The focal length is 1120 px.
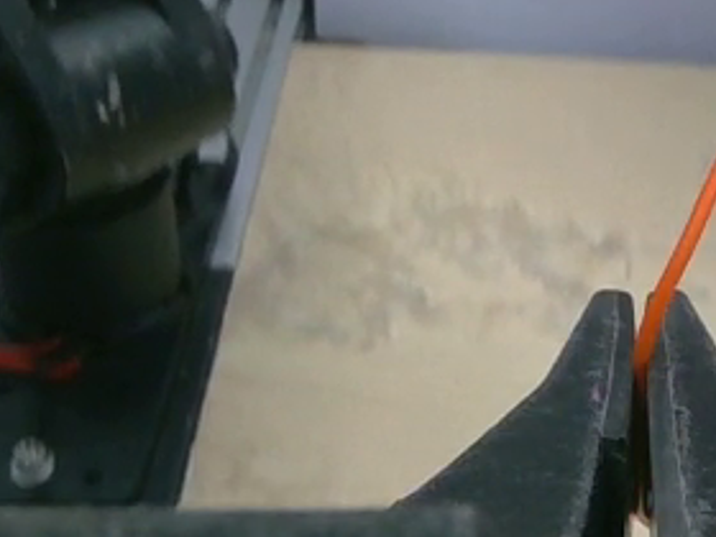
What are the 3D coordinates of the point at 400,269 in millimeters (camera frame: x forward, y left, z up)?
(505, -20, 0)

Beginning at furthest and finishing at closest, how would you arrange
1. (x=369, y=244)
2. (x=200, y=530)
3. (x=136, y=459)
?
(x=369, y=244), (x=136, y=459), (x=200, y=530)

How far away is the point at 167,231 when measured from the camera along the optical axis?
0.446 meters

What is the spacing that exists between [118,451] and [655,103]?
353 millimetres

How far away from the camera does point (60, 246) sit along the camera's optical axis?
42.1 centimetres

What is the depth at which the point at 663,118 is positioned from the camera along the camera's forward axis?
1.976 feet

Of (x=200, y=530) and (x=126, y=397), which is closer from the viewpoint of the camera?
(x=200, y=530)

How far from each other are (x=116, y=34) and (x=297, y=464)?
0.527 ft

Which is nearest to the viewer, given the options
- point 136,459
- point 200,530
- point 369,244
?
point 200,530

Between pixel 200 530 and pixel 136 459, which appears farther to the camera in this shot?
pixel 136 459

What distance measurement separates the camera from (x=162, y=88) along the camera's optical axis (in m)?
0.384

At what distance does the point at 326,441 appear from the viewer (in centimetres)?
43.0

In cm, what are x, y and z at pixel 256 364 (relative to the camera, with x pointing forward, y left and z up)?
(46.4, 3.6, -3.7)

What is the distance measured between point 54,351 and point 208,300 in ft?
0.215

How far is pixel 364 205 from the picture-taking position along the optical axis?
21.36 inches

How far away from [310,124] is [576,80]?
156 mm

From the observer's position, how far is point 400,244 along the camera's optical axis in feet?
1.708

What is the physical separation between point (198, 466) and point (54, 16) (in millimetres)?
162

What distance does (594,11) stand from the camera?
69.1 centimetres

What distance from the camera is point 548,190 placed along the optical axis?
21.65 inches

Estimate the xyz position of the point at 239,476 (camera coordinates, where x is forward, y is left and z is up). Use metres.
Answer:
(0.420, 0.039, -0.073)

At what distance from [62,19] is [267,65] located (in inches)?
10.97

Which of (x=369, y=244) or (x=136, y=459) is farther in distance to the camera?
(x=369, y=244)
